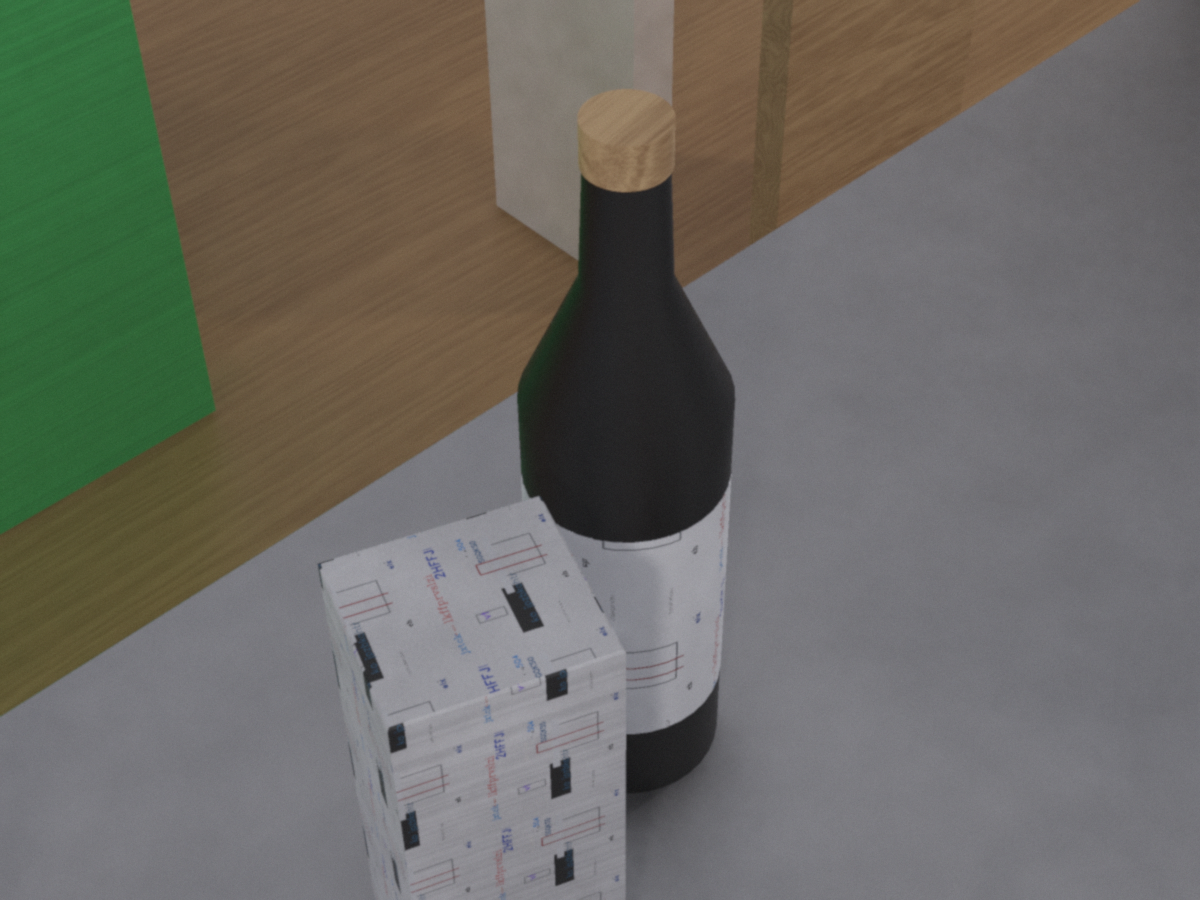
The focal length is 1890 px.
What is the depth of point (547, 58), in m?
2.172
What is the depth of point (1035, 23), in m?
2.717
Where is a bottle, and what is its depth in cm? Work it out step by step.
Location: (637, 437)
Endpoints: (519, 441), (732, 441)
Span in pixels = 732 − 519 = 213 px
Actual span ≈ 7.3 cm
Depth = focal length × actual span ÷ span in pixels = 1890 × 7.3 ÷ 213 = 64.8 cm
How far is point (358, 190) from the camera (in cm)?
245.1
